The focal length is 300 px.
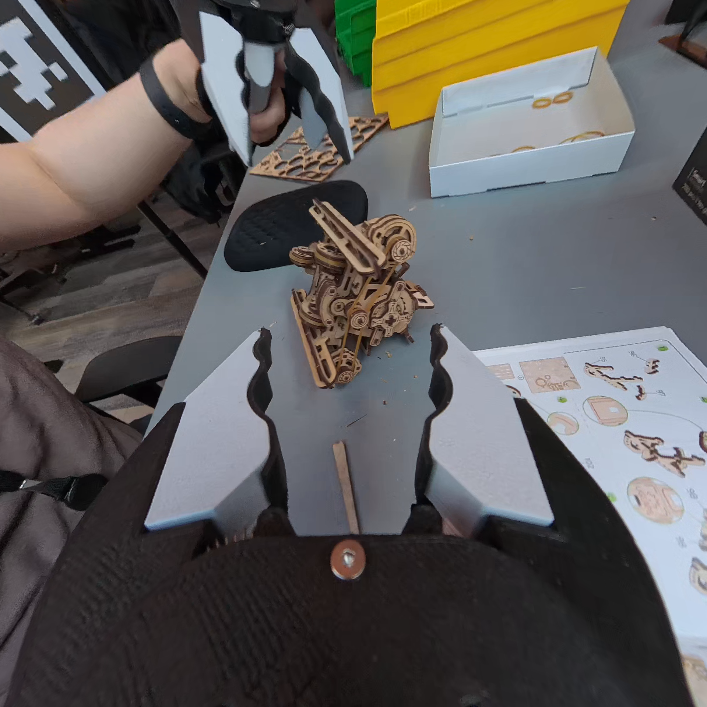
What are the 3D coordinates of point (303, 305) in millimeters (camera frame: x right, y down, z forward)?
(-38, -36, 227)

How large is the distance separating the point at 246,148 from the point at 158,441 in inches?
7.91

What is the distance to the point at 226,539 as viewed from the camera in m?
0.065

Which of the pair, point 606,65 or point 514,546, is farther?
point 606,65

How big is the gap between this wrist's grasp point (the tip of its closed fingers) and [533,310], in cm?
16.0

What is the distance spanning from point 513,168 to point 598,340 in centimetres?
19.1

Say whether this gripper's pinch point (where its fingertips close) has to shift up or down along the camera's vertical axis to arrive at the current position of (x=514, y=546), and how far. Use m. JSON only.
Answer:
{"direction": "down", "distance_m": 0.049}

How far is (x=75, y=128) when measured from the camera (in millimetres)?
303

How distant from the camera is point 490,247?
0.272 m

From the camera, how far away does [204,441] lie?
0.076 meters

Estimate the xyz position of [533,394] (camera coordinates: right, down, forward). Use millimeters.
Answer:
(115, 26, 189)

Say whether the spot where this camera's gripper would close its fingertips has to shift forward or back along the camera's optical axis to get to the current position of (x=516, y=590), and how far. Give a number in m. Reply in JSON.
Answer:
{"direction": "back", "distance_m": 0.107}

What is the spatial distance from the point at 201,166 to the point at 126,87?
3.153ft

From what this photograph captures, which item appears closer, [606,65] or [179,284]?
[606,65]

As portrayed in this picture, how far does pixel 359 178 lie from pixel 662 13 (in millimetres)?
455

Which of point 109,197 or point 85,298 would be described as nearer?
point 109,197

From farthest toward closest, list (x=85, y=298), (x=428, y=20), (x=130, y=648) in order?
(x=85, y=298)
(x=428, y=20)
(x=130, y=648)

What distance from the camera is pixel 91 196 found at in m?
0.334

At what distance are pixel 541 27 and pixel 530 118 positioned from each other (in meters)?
0.092

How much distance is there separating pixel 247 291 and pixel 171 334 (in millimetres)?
1438

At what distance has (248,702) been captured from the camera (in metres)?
0.037

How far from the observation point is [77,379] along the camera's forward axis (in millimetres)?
1533

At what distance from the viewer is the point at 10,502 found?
0.673 ft

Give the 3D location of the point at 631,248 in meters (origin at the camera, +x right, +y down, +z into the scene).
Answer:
(0.215, -0.081, 0.229)

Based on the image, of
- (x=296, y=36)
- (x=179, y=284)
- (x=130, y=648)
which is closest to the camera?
(x=130, y=648)

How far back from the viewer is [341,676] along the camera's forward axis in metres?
0.039

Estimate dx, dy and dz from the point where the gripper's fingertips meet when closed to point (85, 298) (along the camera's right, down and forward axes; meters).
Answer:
(-1.782, -0.353, 1.822)
